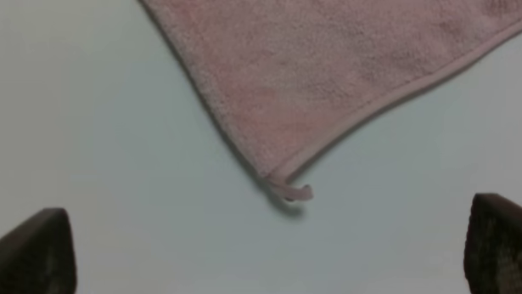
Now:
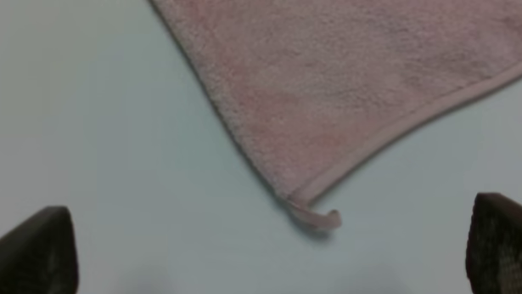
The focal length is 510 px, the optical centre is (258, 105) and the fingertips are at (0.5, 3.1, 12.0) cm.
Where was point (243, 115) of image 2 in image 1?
[228, 105]
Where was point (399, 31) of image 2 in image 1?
[356, 34]
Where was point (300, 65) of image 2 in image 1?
[276, 63]
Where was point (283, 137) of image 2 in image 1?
[262, 124]
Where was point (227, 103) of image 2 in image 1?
[214, 95]
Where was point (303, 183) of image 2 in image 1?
[280, 163]
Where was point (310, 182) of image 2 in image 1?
[286, 161]
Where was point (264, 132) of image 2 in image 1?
[247, 120]
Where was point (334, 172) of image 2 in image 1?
[307, 153]
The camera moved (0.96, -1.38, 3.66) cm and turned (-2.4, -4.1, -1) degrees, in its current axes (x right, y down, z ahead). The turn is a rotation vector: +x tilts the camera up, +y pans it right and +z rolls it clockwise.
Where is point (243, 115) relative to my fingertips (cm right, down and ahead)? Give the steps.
In image 1: (228, 105)
Lens distortion: small
With the camera's turn undone = (228, 105) rotated by (2.4, 4.1, 1) degrees = (265, 83)
Shift in y = 83 − 115 = -32 px
Pixels from centre = 83 − 105 = -22 px
Depth = (focal length × move down − pixels from centre × move ahead) / shift = (510 × (-1.38) − (-22) × 3.66) / (-32) = (-703.8 − (-80.52)) / (-32) = -623.28 / (-32) = 19.5 cm
Right of the camera = (x − centre x) × depth / focal length = (243 − 258) × 19.5 / 510 = -0.6 cm
Down from the camera = (y − centre y) × depth / focal length = (115 − 105) × 19.5 / 510 = 0.4 cm
From the fingertips = (right, down, depth) − fingertips = (-0.6, 0.4, 19.5) − (0.5, 3.1, 12.0) = (-1.1, -2.7, 7.5) cm
Between the fingers? no
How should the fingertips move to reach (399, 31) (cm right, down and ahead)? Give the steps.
In image 1: (356, 34)
Lens distortion: small
With the camera's turn undone = (356, 34) rotated by (2.4, 4.1, 1) degrees = (397, 13)
Shift in y = 13 − 31 = -18 px
Pixels from centre = 13 − 105 = -92 px
Depth = (focal length × move down − pixels from centre × move ahead) / shift = (510 × (-1.38) − (-92) × 3.66) / (-18) = (-703.8 − (-336.72)) / (-18) = -367.08 / (-18) = 20.4 cm
Right of the camera = (x − centre x) × depth / focal length = (399 − 258) × 20.4 / 510 = 5.6 cm
Down from the camera = (y − centre y) × depth / focal length = (31 − 105) × 20.4 / 510 = -3.0 cm
From the fingertips = (right, down, depth) − fingertips = (5.6, -3.0, 20.4) − (0.5, 3.1, 12.0) = (5.1, -6.1, 8.4) cm
Between the fingers? no
